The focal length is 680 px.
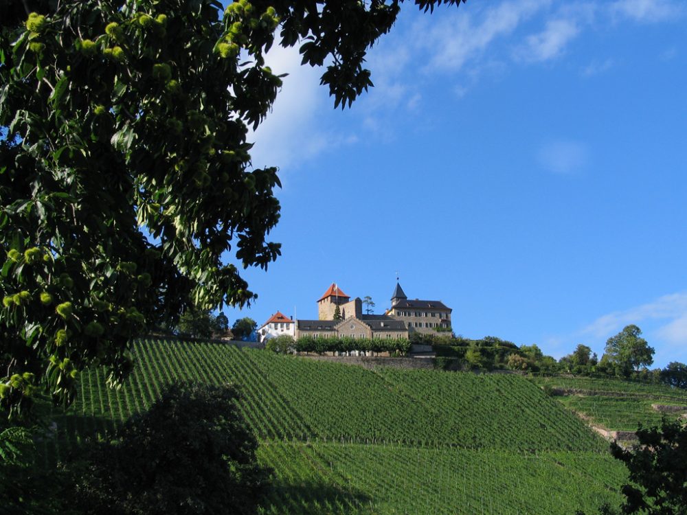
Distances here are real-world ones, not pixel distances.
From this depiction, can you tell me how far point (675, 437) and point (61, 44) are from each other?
18.7 m

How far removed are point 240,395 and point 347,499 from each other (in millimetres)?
14622

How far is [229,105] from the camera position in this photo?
584 centimetres

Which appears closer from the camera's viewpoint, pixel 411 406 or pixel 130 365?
pixel 130 365

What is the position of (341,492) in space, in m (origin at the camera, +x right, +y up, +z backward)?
(-0.13, -12.63, -36.31)

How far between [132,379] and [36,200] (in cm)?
5204

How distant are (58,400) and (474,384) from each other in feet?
238

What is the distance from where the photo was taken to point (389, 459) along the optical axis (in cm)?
4656

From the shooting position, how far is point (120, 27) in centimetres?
486

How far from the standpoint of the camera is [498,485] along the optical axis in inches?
1708

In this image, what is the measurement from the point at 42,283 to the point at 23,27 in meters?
2.12

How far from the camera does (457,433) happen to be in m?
57.3

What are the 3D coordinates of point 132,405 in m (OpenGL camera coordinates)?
(-14.90, -10.44, -47.72)

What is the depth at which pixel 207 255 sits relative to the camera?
21.3 feet

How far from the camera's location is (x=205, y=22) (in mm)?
5320

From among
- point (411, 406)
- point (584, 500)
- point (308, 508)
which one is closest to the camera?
point (308, 508)

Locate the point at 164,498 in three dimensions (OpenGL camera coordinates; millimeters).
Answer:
(-4744, -6383, -17938)

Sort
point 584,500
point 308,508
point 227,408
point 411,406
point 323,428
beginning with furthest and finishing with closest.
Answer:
point 411,406, point 323,428, point 584,500, point 308,508, point 227,408

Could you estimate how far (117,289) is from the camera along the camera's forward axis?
17.9ft

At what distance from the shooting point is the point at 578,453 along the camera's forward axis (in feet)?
187

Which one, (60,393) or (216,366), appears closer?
(60,393)

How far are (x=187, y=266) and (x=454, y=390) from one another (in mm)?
67318

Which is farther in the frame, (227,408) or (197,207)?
(227,408)
